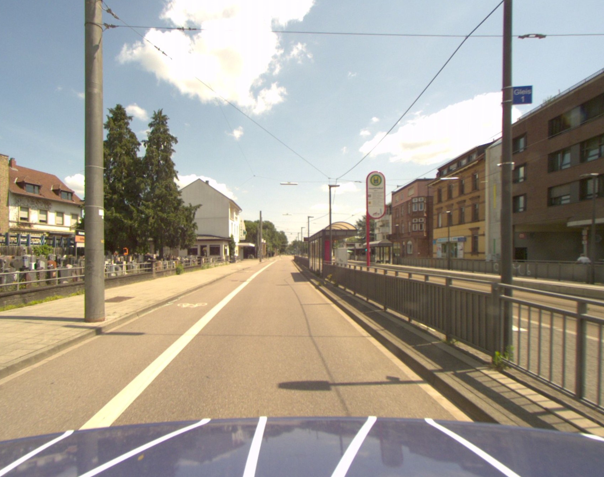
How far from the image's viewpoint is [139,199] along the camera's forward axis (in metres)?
29.6

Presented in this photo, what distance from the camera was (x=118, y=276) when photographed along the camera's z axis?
15.4 metres

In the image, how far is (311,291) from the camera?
1377cm

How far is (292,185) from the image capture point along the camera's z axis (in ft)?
105

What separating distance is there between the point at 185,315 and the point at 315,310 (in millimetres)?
3646

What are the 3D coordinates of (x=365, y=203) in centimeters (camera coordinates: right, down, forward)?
(175, -100, 968)

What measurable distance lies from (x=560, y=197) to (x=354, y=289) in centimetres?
2840

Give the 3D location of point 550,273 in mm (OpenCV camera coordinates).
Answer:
(12098, 1805, 17633)

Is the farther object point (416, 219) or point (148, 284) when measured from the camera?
point (416, 219)

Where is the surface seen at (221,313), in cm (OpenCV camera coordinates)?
(-229, 210, 865)

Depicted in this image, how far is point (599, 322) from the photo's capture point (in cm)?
886

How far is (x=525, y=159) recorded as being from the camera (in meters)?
34.0

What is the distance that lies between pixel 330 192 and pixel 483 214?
31661mm

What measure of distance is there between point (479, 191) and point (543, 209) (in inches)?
403

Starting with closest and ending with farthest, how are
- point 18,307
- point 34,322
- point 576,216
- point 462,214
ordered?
1. point 34,322
2. point 18,307
3. point 576,216
4. point 462,214

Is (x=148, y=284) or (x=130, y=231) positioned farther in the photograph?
(x=130, y=231)

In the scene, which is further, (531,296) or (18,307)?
(531,296)

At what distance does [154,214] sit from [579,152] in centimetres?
3482

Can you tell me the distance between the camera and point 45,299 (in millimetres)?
8270

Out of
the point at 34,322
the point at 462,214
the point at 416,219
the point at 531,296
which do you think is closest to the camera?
the point at 34,322

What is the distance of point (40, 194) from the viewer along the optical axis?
1391 inches

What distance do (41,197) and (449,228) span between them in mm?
52899

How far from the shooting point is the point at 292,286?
1610 centimetres
